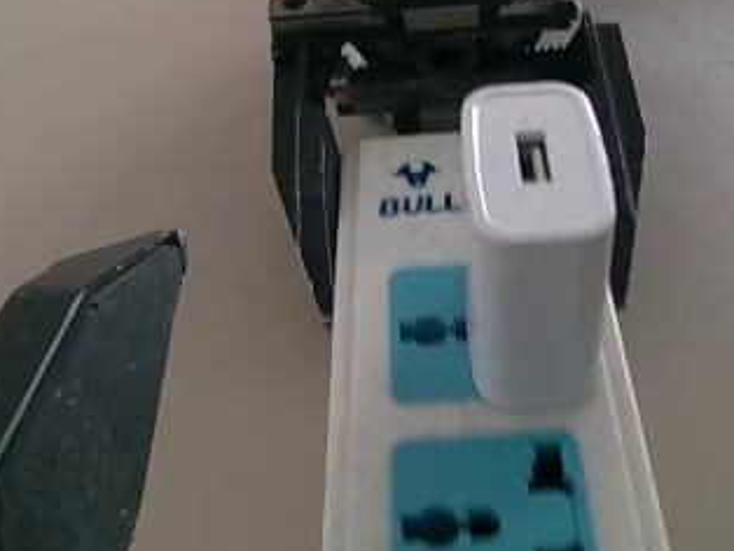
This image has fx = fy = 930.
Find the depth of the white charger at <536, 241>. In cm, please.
13.2
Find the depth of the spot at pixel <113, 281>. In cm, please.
8.6
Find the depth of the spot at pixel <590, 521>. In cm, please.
14.1
